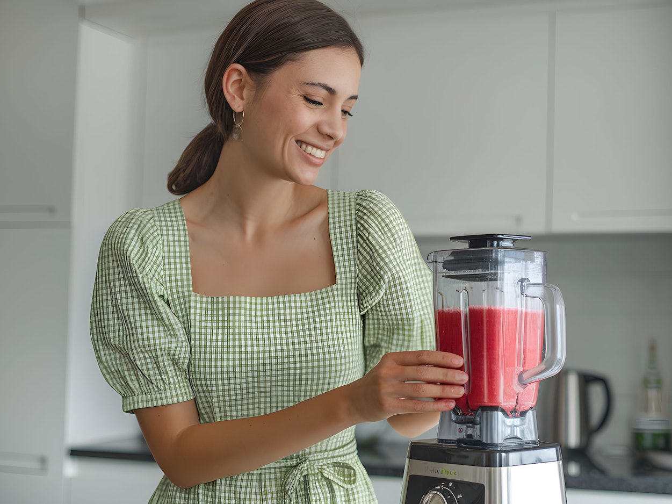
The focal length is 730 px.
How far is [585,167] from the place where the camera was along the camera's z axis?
5.93 ft

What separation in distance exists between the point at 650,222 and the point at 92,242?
1.46 metres

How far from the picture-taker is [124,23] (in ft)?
6.78

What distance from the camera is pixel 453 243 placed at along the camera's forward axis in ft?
6.89

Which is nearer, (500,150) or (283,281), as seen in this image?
(283,281)

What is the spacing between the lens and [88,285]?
2.00 m

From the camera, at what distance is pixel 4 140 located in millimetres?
2061

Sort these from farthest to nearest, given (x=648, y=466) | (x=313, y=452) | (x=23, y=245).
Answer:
(x=23, y=245) → (x=648, y=466) → (x=313, y=452)

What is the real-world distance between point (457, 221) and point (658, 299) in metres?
0.62

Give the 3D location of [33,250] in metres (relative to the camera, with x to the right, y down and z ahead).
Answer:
(-0.84, 0.00, 2.00)

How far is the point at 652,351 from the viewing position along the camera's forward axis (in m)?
2.00

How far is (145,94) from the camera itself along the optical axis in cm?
216

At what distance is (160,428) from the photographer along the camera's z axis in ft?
2.76

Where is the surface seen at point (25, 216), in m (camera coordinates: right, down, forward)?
(-0.87, -0.10, 2.02)

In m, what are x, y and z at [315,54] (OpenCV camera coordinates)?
(-0.02, -0.22, 0.82)

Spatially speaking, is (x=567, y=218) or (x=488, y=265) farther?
(x=567, y=218)

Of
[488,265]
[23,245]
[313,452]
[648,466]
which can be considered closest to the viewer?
[488,265]

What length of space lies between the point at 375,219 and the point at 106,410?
1.44m

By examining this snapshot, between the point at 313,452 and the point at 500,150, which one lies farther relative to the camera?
the point at 500,150

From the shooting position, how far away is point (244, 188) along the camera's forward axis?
3.01 ft

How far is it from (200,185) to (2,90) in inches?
54.8

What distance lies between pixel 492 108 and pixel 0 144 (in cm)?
138

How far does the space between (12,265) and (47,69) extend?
56 centimetres
